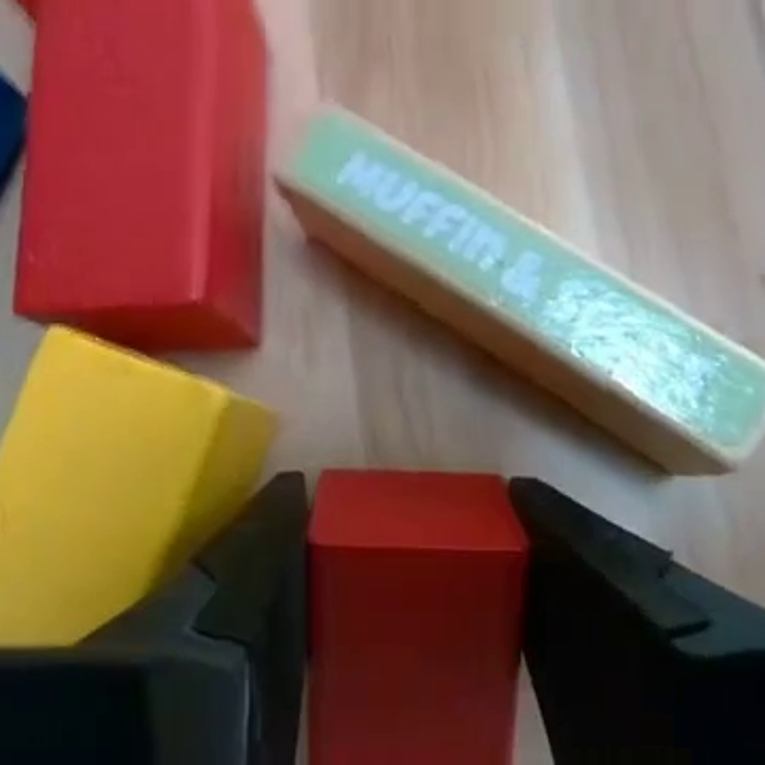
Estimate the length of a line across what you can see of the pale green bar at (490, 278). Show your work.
Actual span ≈ 6.4 cm
Opposite edges: (289, 157), (760, 442)
Apparent span = √((760 − 289)² + (442 − 157)²) = 551 px
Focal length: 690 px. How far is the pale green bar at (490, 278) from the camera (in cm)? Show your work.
Depth = focal length × actual span ÷ apparent span = 690 × 6.4 ÷ 551 = 8.0 cm
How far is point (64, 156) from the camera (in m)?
0.09
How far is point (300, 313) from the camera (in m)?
0.11
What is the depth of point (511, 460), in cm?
10.2
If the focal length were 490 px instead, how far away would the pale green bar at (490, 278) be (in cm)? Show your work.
Depth = focal length × actual span ÷ apparent span = 490 × 6.4 ÷ 551 = 5.7 cm
